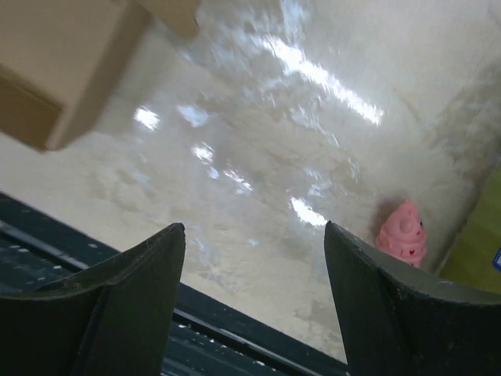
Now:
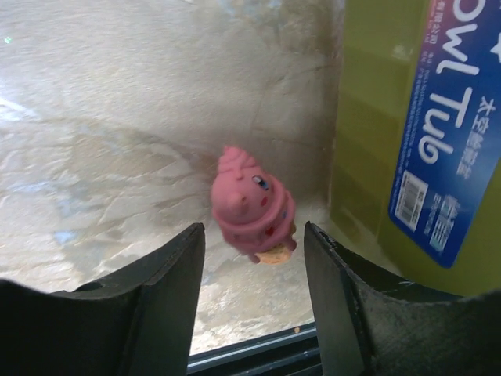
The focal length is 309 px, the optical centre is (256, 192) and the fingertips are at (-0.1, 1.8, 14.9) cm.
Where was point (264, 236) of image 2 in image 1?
[407, 253]
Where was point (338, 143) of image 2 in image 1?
[465, 229]
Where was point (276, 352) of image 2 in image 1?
out of view
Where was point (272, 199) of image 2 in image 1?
[421, 235]
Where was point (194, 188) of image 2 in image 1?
[369, 215]
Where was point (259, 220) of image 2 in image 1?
[410, 242]
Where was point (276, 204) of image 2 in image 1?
[423, 239]
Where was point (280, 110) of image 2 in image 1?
[436, 199]
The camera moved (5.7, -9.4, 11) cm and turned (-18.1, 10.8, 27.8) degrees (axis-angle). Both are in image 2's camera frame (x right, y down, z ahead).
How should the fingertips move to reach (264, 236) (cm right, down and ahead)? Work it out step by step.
Match in image 1: (407, 253)
Lens distortion: small
Corrected for the turn = (407, 253) rotated by (18.1, -10.8, -27.8) degrees = (332, 97)
Disparity in y = 97 - 236 = -139 px
Pixels from centre = 97 - 192 = -95 px
Depth = (focal length * move down - pixels from centre * move ahead) / disparity = (309 * (-9.4) - (-95) * 11) / (-139) = (-2904.6 - (-1045)) / (-139) = -1859.6 / (-139) = 13.4 cm
Right of the camera = (x - centre x) * depth / focal length = (264 - 256) * 13.4 / 309 = 0.3 cm
Down from the camera = (y - centre y) * depth / focal length = (236 - 192) * 13.4 / 309 = 1.9 cm
Offset = (right, down, depth) - fingertips = (0.3, 1.9, 13.4) - (-0.1, 1.8, 14.9) = (0.4, 0.1, -1.5) cm
Between the fingers? maybe
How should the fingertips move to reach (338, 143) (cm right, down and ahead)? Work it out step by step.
Match in image 1: (465, 229)
Lens distortion: small
Corrected for the turn = (465, 229) rotated by (18.1, -10.8, -27.8) degrees = (371, 50)
Disparity in y = 50 - 143 = -93 px
Pixels from centre = 50 - 192 = -142 px
Depth = (focal length * move down - pixels from centre * move ahead) / disparity = (309 * (-9.4) - (-142) * 11) / (-93) = (-2904.6 - (-1562)) / (-93) = -1342.6 / (-93) = 14.4 cm
Right of the camera = (x - centre x) * depth / focal length = (338 - 256) * 14.4 / 309 = 3.8 cm
Down from the camera = (y - centre y) * depth / focal length = (143 - 192) * 14.4 / 309 = -2.3 cm
Offset = (right, down, depth) - fingertips = (3.8, -2.3, 14.4) - (-0.1, 1.8, 14.9) = (3.9, -4.1, -0.5) cm
Between the fingers? no
